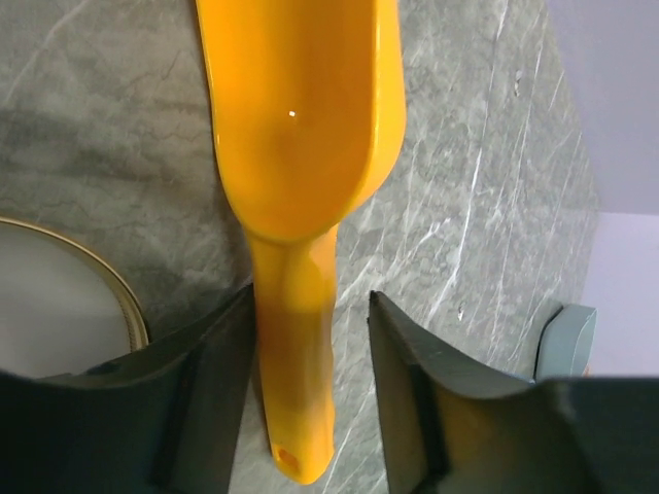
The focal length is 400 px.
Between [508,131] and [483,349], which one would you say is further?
[483,349]

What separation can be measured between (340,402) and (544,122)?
1.180 feet

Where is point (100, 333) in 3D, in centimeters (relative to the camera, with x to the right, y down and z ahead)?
(-6.4, 2.4, 11.2)

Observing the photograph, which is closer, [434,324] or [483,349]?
[434,324]

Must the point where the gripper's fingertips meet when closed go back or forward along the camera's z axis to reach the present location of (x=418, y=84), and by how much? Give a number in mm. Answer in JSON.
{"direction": "forward", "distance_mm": 70}

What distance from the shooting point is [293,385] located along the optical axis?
141 millimetres

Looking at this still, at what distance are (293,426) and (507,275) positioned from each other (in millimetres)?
309

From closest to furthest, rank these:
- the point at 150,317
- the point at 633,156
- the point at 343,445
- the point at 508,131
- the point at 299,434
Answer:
the point at 150,317 → the point at 299,434 → the point at 343,445 → the point at 508,131 → the point at 633,156

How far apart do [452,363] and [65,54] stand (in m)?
0.116

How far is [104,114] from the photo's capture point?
106 millimetres

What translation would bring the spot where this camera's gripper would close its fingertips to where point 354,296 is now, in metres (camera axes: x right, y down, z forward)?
(0.019, 0.006, 0.056)

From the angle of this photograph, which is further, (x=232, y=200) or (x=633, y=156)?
(x=633, y=156)

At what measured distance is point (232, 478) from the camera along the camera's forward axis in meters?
0.161

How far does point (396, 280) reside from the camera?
23.4 centimetres

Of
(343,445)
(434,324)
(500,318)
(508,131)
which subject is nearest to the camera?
(343,445)

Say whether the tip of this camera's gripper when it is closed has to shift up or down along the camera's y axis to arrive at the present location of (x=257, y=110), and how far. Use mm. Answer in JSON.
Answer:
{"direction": "up", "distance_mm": 60}

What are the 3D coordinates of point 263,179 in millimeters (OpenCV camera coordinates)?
(-20, -21, 123)

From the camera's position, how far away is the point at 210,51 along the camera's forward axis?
12.1cm

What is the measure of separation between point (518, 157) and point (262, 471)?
1.085 ft

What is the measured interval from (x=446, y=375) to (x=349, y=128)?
0.216 ft

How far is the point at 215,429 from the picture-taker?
0.313ft

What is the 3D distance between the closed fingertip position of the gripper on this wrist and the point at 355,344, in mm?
74

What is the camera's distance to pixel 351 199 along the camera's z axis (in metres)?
0.106

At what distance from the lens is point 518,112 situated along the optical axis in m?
0.346

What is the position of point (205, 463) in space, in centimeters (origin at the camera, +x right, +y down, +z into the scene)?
(-2.7, 4.7, 8.8)

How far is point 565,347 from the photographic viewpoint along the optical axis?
1.737ft

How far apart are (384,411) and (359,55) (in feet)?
0.301
